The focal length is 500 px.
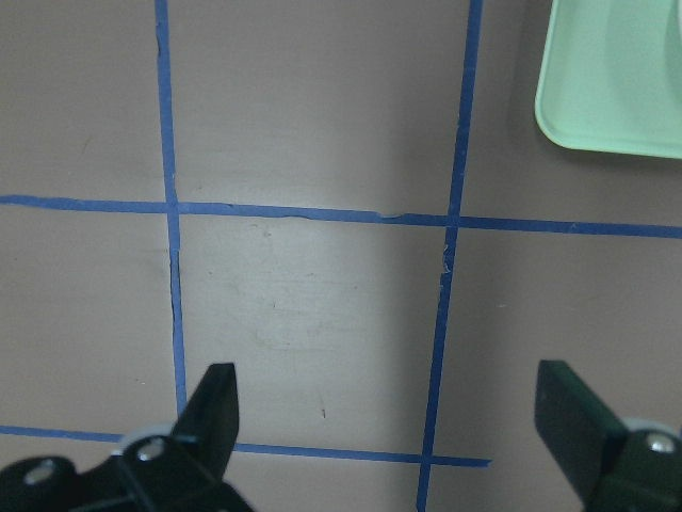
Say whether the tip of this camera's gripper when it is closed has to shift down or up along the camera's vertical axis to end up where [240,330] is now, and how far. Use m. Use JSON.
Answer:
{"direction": "down", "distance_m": 0.031}

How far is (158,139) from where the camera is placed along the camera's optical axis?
16.24 inches

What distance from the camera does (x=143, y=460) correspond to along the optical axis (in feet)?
0.312

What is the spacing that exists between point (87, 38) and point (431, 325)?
14.54 inches

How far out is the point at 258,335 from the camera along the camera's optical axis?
45.6 cm

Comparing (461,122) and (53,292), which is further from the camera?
(53,292)

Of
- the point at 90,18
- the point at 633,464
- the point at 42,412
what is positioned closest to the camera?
the point at 633,464

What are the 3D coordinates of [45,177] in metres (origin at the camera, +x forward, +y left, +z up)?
(0.425, 0.260, 0.066)

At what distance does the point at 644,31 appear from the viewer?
37.5 cm

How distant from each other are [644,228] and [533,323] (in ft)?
0.395

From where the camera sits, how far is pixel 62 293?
1.490ft

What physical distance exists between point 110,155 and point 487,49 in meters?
0.318

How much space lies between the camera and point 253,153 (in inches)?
16.23

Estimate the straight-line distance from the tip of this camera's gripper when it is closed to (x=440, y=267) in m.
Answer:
0.282

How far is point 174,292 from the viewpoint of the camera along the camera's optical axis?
44.9 centimetres

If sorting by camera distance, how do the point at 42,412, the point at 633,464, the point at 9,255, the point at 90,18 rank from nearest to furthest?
the point at 633,464, the point at 90,18, the point at 9,255, the point at 42,412

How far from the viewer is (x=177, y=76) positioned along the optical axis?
398 mm

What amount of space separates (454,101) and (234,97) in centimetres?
17.5

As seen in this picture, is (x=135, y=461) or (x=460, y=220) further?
(x=460, y=220)

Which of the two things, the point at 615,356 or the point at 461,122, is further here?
the point at 615,356

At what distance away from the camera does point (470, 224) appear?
421 millimetres

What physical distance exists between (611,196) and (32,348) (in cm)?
53.7

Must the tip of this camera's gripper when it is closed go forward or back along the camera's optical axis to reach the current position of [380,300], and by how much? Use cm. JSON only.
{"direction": "forward", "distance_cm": 28.3}

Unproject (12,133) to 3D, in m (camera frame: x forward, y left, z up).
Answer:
(0.416, 0.283, 0.101)

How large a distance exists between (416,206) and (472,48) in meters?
0.129

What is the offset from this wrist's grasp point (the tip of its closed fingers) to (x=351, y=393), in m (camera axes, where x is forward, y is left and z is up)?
(0.309, 0.010, -0.092)

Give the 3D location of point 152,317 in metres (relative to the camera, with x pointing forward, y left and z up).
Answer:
(0.456, 0.180, -0.058)
